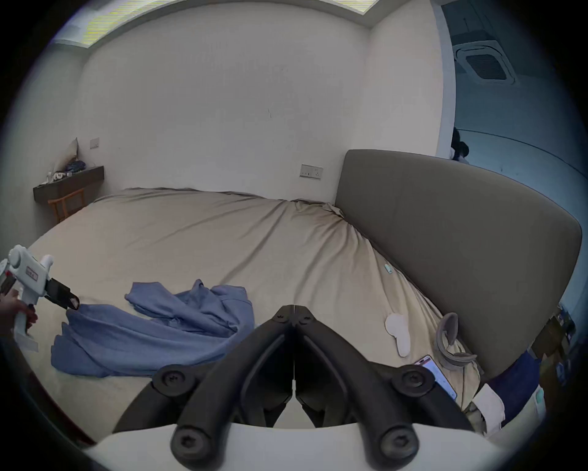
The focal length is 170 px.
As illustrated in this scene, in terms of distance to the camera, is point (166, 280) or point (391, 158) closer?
point (166, 280)

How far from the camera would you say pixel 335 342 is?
69 mm

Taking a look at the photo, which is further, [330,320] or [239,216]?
[239,216]

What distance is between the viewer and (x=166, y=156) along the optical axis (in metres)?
1.07

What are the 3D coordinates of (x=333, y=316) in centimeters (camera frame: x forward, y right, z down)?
(41.6, 10.3, 20.9)

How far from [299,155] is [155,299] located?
1.28 meters

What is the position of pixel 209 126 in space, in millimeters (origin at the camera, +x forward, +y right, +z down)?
(1046, -635, -819)

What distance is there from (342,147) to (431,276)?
45.98 inches

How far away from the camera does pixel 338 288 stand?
20.57 inches

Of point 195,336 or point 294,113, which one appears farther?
point 294,113

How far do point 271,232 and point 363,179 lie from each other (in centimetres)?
67.3

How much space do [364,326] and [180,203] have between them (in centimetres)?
114.6

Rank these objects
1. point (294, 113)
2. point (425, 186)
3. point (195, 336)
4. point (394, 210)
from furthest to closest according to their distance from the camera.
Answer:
point (294, 113), point (394, 210), point (425, 186), point (195, 336)

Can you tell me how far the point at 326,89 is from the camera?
3.380 feet

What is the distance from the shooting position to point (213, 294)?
37.9cm

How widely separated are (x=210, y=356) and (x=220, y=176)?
1.27 m

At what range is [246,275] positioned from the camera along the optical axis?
502 millimetres

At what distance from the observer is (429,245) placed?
0.51m

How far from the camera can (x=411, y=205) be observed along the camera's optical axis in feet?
2.01

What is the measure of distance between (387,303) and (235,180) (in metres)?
1.28

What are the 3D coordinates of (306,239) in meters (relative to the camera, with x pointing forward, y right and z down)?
(0.795, 0.057, 0.014)

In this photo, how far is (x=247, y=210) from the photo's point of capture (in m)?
1.01

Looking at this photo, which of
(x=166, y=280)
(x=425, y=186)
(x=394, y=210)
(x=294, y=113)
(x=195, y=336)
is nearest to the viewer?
(x=195, y=336)
